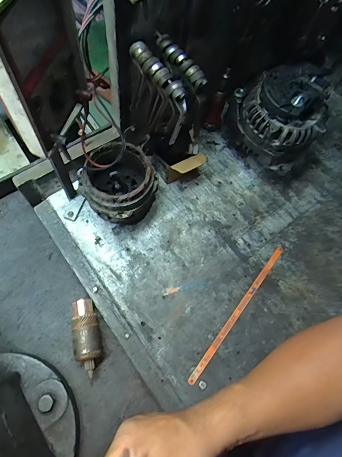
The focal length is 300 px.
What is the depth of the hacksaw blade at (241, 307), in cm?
55.2
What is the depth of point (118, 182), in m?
0.510
